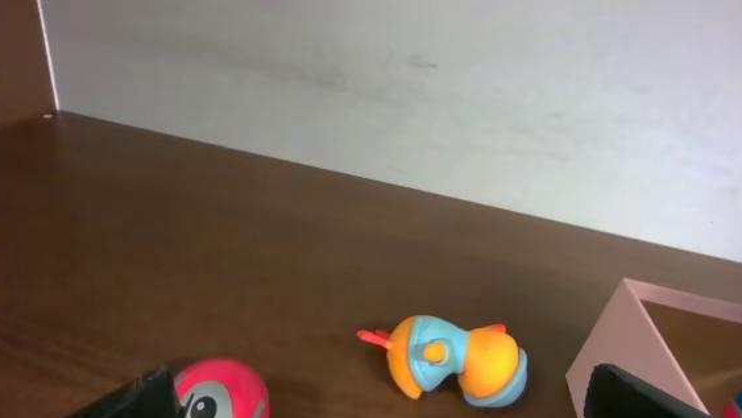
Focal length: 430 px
the orange-and-blue duck toy horizontal offset from tool tip:
3.1 centimetres to the right
axial distance tip to the orange-and-blue duck toy:
15.0 centimetres
